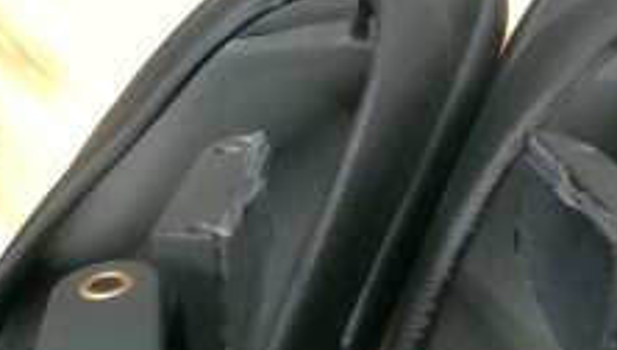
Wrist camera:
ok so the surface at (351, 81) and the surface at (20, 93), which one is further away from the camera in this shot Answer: the surface at (20, 93)
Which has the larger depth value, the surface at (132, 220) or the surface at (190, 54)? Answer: the surface at (190, 54)
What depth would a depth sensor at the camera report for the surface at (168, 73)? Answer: 20.4 centimetres
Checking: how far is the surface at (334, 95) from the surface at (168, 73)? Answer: 5.8 centimetres
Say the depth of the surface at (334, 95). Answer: 18.8 centimetres
